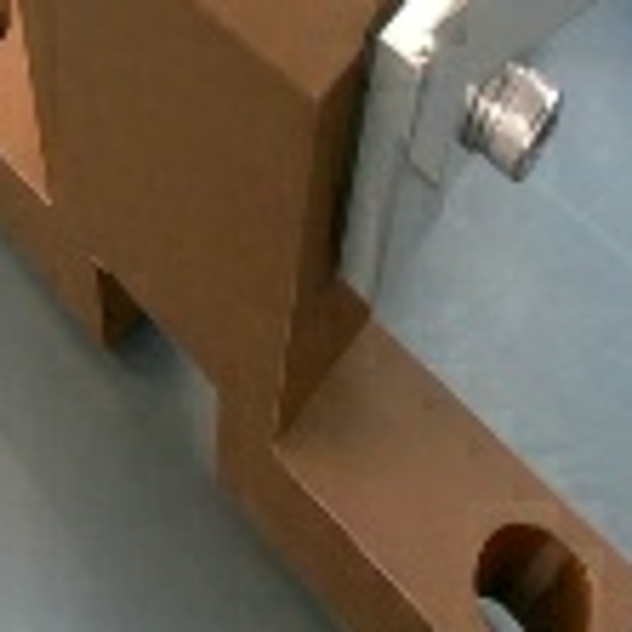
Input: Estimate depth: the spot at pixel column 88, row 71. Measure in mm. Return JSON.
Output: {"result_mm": 140}
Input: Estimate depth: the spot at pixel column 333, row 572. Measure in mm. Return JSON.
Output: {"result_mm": 173}
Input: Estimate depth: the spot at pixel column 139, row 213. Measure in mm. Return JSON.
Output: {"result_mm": 153}
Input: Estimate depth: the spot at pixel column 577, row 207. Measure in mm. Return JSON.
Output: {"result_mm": 244}
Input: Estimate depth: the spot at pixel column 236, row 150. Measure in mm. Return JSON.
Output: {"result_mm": 122}
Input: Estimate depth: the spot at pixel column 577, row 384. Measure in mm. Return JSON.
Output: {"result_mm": 224}
